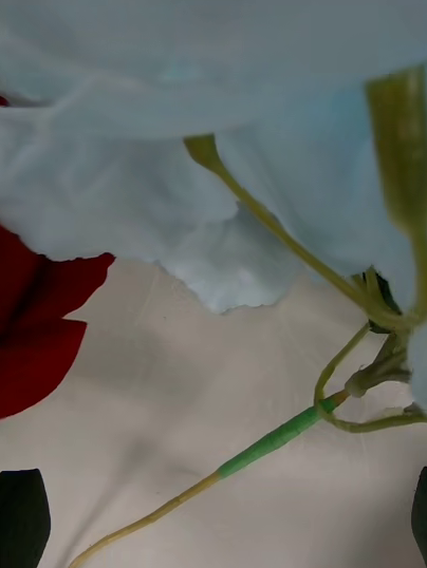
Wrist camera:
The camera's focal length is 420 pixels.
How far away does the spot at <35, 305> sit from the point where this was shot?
13.2 cm.
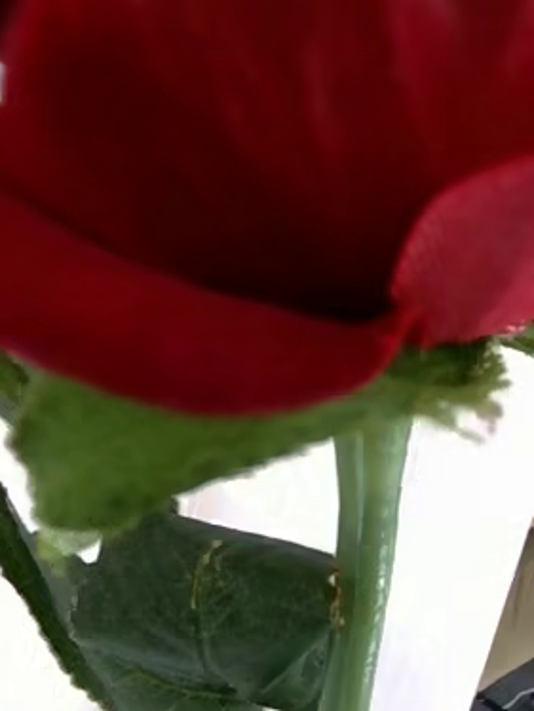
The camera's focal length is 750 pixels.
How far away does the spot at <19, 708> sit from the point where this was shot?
21.4 cm.
